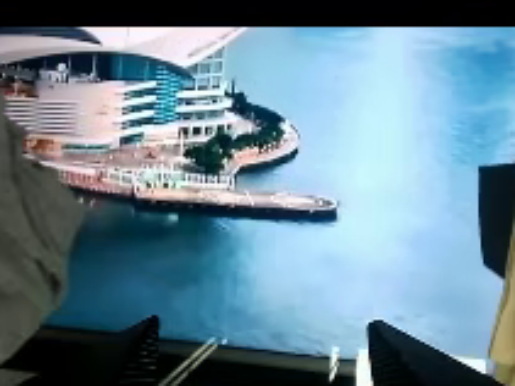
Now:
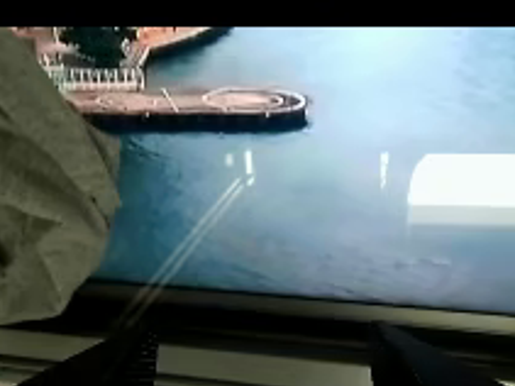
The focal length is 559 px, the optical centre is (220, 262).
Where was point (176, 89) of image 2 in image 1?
[254, 191]
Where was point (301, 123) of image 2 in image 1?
[332, 218]
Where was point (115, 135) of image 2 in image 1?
[206, 217]
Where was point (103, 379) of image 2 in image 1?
on the gripper
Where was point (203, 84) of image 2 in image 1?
[272, 189]
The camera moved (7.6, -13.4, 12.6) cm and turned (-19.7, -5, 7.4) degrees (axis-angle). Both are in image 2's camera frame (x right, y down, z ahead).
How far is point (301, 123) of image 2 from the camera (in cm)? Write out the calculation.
Same point in image 1: (332, 218)
Lens distortion: small
Without the rotation = (332, 218) rotated by (19.7, 5, -7.4) degrees = (377, -12)
Shift in y = -12 - 123 = -135 px
Pixels from centre = -12 - 262 = -274 px
Depth = (focal length * move down - pixels from centre * move ahead) / shift = (559 * (-13.4) - (-274) * 12.6) / (-135) = (-7490.6 - (-3452.4)) / (-135) = -4038.2 / (-135) = 29.9 cm
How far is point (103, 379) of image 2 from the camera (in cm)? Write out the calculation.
Same point in image 1: it moves with the camera, so can't triangulate
Estimated depth: about 13.8 cm
